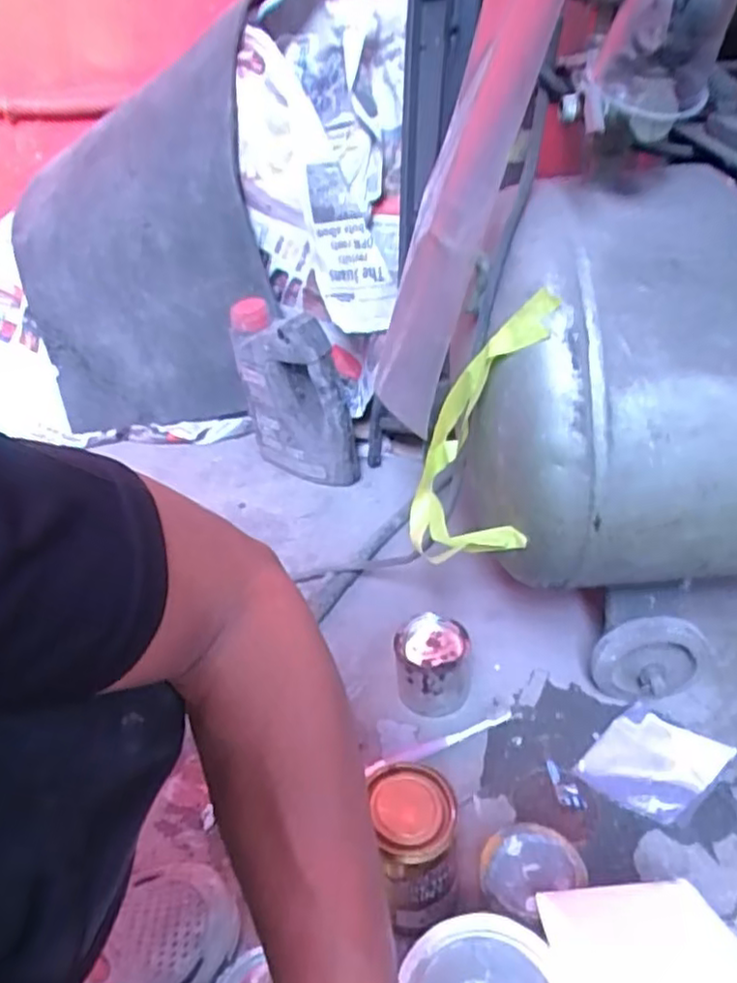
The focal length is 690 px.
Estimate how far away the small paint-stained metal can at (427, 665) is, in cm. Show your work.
Opposite edges: (430, 612), (430, 717)
Real span ≈ 10.7 cm
Apparent span = 717 - 612 = 105 px
Depth = focal length × real span / apparent span = 690 × 10.7 / 105 = 70.3 cm
